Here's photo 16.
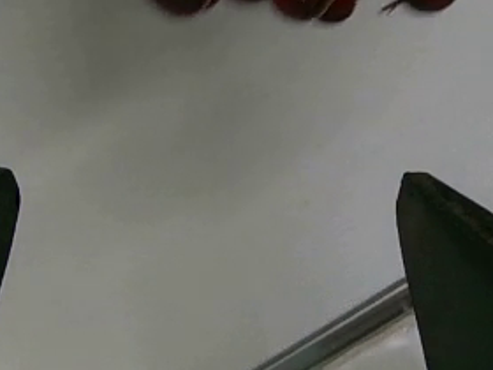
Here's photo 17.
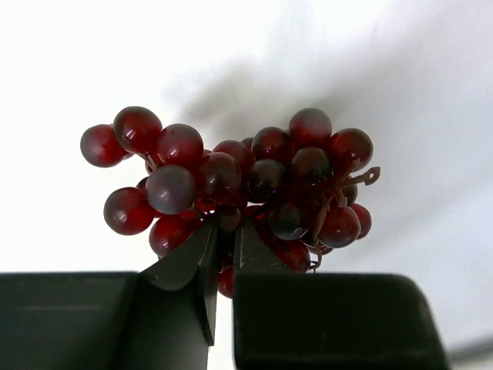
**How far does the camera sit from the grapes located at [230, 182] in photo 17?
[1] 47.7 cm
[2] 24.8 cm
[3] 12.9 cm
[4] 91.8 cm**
3

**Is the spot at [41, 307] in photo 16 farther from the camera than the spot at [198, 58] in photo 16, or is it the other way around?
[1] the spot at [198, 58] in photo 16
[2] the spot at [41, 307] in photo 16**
2

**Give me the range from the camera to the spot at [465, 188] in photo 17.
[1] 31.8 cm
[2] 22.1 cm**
2

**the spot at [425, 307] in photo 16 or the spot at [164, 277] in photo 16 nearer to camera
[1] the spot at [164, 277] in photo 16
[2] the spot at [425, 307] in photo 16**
2

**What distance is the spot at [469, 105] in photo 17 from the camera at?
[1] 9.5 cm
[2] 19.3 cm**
2

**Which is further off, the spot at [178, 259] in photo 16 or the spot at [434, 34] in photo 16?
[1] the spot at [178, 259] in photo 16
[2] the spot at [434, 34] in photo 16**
1

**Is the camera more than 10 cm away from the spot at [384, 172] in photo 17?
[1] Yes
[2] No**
1

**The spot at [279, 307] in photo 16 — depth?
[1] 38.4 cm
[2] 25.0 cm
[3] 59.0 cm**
1

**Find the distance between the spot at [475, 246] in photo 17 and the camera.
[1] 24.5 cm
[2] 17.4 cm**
1

